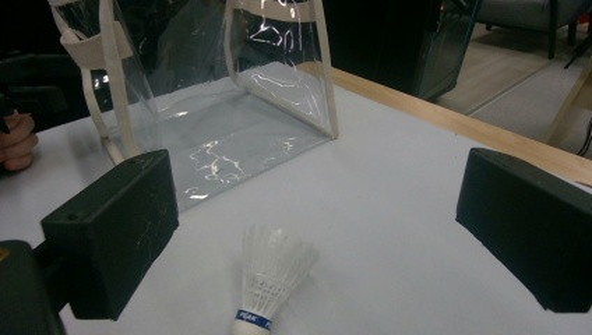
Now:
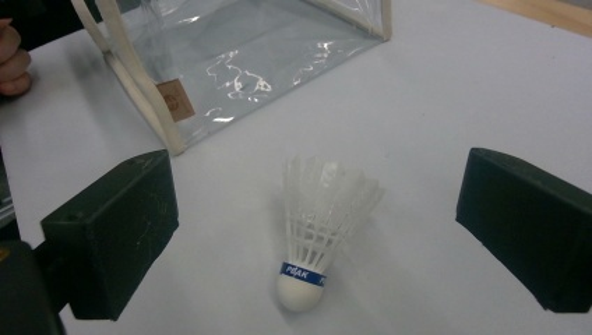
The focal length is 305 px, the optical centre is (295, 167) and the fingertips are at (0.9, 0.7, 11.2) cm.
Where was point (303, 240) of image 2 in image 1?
[254, 291]
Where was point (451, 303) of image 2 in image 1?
out of view
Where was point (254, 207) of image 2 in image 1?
[219, 268]
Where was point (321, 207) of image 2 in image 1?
[269, 263]
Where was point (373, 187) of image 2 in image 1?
[309, 249]
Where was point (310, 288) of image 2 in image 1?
[258, 330]
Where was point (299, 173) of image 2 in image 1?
[254, 238]
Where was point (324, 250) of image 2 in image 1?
[270, 298]
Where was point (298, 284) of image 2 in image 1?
[249, 327]
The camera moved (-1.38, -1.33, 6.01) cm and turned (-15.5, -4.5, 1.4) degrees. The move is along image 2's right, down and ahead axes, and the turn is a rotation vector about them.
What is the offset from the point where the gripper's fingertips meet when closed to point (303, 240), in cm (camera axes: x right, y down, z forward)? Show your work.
In image 1: (254, 291)
Lens distortion: small
Without the rotation = (254, 291) rotated by (15.5, 4.5, -1.4) degrees = (282, 202)
Parallax in y = 202 − 240 = -38 px
Pixels from centre = 202 − 167 = 35 px
Depth = (focal length × move down − pixels from centre × move ahead) ÷ parallax = (305 × (-1.33) − 35 × 6.01) ÷ (-38) = (-405.65 − 210.35) ÷ (-38) = -616 ÷ (-38) = 16.2 cm
Right of the camera = (x − centre x) × depth ÷ focal length = (303 − 295) × 16.2 ÷ 305 = 0.4 cm
Down from the camera = (y − centre y) × depth ÷ focal length = (240 − 167) × 16.2 ÷ 305 = 3.9 cm
Offset = (right, down, depth) − fingertips = (0.4, 3.9, 16.2) − (0.9, 0.7, 11.2) = (-0.5, 3.2, 5.0) cm
Would the fingertips close on that exact spot? no
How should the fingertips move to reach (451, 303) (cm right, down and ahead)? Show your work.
In image 1: out of view, so can't triangulate
Depth ≈ 16.8 cm
Right of the camera ≈ 8.7 cm
Down from the camera ≈ 7.6 cm
Offset = (right, down, depth) − fingertips = (8.7, 7.6, 16.8) − (0.9, 0.7, 11.2) = (7.8, 6.9, 5.6) cm
Would the fingertips close on that exact spot? no
